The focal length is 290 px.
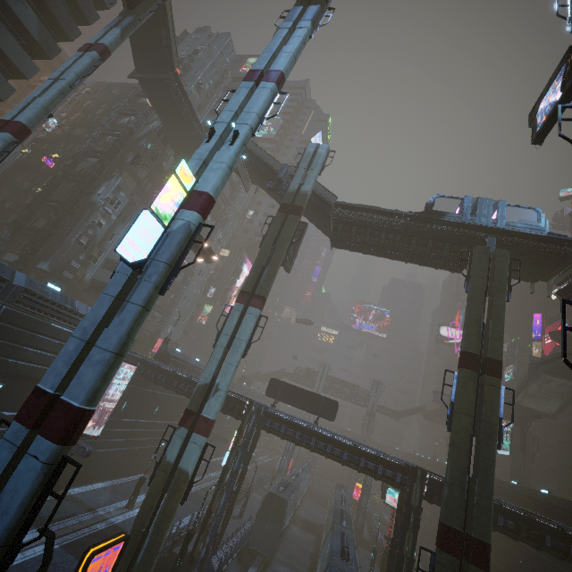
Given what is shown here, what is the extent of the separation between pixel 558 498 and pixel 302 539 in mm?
28107

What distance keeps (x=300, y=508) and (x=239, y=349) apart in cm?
4367

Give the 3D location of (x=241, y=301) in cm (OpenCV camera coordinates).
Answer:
(-337, 119, 2178)

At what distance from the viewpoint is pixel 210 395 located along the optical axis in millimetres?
19031

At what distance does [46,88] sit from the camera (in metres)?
19.7

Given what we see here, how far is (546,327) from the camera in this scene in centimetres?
4812

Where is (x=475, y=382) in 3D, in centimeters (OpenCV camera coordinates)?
(1101, 562, 1658)

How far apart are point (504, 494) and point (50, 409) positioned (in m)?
45.2

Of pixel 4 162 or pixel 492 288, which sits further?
pixel 4 162

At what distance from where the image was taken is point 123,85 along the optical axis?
143 ft

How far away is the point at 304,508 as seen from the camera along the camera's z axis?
48844 millimetres

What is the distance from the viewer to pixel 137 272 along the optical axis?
10.5 m

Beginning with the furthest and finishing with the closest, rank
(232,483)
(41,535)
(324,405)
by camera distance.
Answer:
1. (324,405)
2. (232,483)
3. (41,535)

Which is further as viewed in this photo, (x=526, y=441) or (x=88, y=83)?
(x=88, y=83)

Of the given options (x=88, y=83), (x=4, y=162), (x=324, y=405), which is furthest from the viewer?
(x=88, y=83)

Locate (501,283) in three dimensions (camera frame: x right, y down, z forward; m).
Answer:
(14.27, -0.15, 18.91)

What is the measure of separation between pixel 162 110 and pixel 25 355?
30.0 meters

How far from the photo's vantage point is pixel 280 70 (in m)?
15.6

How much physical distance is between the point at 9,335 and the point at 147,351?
29.1 meters

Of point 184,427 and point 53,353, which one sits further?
point 53,353

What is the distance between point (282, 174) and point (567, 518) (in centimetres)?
3852

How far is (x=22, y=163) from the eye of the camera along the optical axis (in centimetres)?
3844

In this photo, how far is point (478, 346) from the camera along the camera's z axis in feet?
57.2
